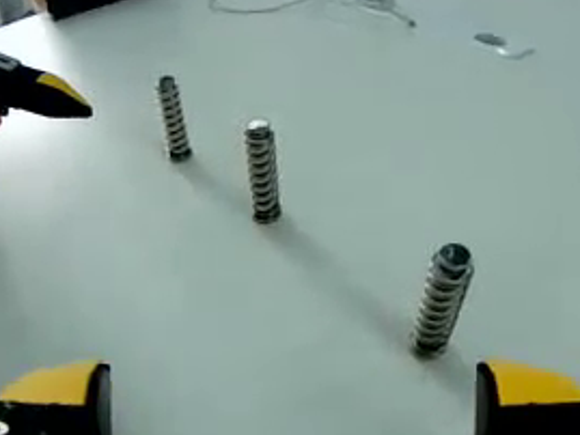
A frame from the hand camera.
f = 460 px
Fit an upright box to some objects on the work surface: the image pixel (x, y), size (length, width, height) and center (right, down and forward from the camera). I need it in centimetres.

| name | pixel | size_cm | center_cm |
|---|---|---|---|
| metal spring | [447, 285] | [1.5, 0.8, 5.8] | [5.6, 3.7, 16.4] |

